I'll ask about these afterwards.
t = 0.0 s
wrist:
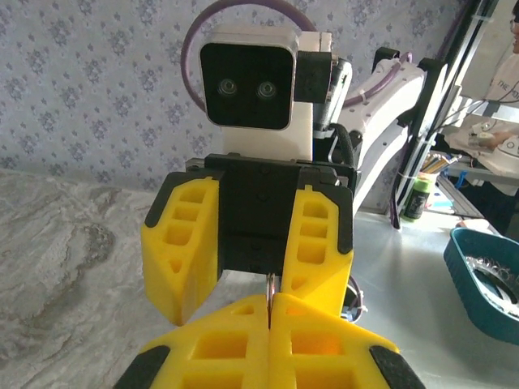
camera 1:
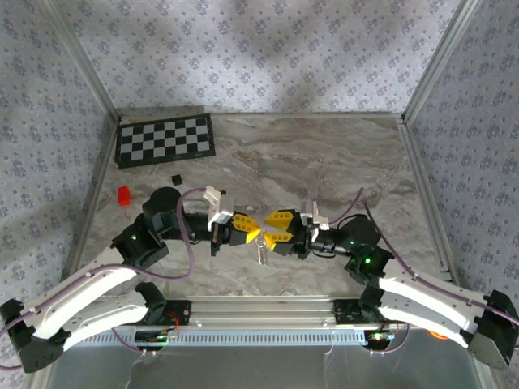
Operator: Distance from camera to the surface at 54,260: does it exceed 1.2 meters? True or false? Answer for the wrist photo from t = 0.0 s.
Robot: false
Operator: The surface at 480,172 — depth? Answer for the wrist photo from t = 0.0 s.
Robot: 1.103 meters
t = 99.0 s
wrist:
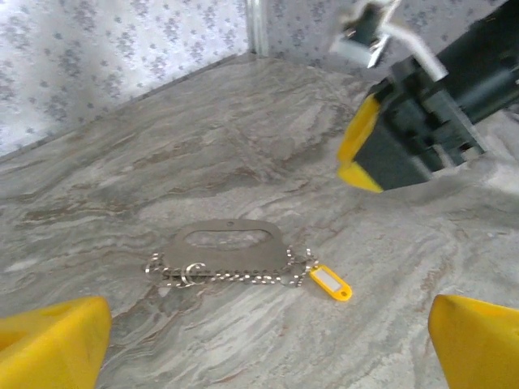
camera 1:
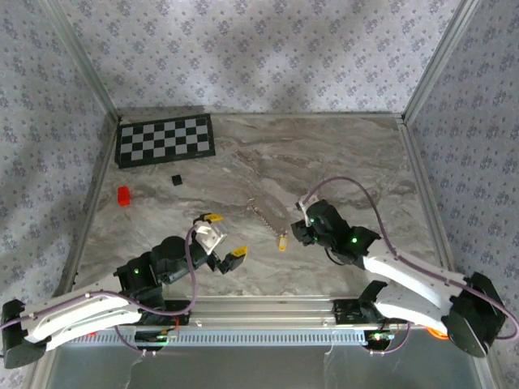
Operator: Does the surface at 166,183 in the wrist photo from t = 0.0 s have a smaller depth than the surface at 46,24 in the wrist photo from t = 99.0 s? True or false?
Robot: true
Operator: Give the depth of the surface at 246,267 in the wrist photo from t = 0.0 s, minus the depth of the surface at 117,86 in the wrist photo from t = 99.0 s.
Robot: -0.471 meters
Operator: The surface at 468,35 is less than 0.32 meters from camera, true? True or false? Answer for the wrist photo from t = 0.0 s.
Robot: false
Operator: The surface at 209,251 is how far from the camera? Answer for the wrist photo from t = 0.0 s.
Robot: 0.144 meters
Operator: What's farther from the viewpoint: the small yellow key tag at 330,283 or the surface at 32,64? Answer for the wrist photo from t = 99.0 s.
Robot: the surface at 32,64
